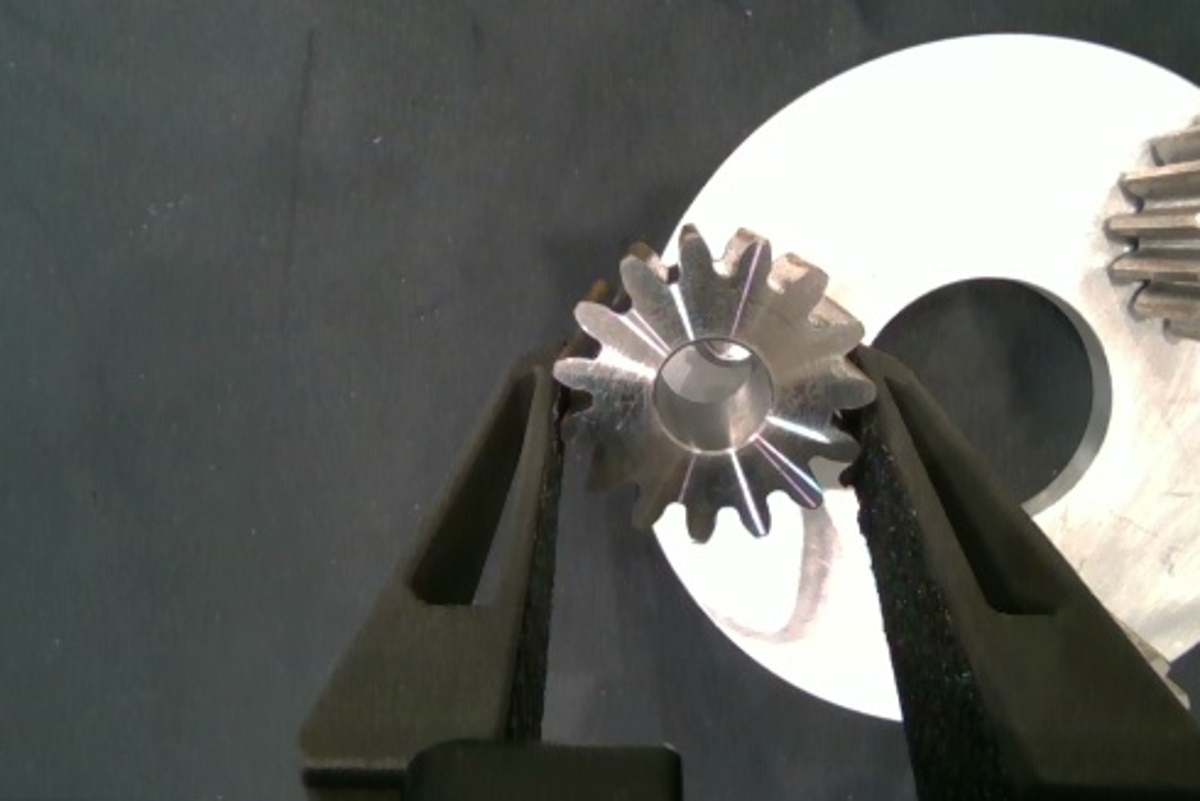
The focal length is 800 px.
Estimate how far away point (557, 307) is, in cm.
15.9
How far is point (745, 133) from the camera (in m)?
0.152
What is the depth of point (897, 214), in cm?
14.6
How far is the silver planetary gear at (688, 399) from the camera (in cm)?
11.1
